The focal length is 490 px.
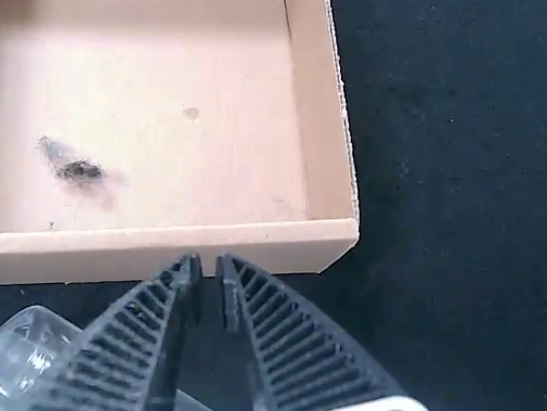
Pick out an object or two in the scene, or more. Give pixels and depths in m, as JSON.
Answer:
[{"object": "cardboard box", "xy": [124, 242], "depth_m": 0.140}]

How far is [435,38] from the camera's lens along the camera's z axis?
10.01 inches

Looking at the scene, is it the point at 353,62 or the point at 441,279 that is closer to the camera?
the point at 441,279

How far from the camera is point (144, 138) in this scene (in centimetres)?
21.1

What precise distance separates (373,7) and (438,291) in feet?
0.481

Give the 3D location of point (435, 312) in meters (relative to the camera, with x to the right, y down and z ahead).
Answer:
(0.066, 0.044, 0.205)

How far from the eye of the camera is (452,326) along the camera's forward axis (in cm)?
20.3

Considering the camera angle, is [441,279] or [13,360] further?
[441,279]

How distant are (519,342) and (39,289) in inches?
7.56

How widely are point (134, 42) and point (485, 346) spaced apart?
20.1 centimetres

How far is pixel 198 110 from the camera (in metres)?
0.218

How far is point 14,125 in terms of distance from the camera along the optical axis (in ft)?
0.676

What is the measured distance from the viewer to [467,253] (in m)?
0.215

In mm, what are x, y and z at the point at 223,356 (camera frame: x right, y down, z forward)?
(-19, 57, 186)

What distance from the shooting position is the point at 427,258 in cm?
21.2

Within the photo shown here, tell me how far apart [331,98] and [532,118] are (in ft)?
0.400

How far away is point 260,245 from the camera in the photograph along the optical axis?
14.7 cm

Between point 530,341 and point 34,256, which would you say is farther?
point 530,341
